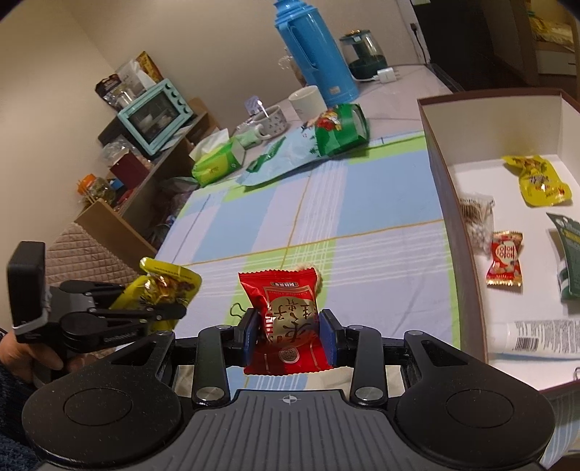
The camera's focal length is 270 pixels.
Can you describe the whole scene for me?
A black gripper is holding a shiny red packet over a table covered with a pale checked cloth. To the right is an open box with a white inside and several colourful packets in it, and more packets and a tall blue container are towards the back. On the left, a hand holds another black gripper with a yellow packet in it, near a tilted brown shelf unit with jars and other items.
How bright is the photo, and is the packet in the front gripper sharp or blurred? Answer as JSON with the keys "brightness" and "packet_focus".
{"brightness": "well lit", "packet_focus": "fairly sharp"}
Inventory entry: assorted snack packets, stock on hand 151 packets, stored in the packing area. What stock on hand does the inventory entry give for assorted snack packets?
151 packets
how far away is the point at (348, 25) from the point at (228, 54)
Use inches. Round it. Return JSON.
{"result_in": 25}
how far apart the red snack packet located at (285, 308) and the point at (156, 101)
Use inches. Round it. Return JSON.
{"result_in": 60}
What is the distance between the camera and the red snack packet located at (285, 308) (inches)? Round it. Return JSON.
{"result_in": 5}
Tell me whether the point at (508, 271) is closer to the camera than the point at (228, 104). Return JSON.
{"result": true}
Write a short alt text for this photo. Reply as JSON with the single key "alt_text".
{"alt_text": "A robot gripper holds a red packet above a table with a checked cloth, next to an open box containing several packets."}
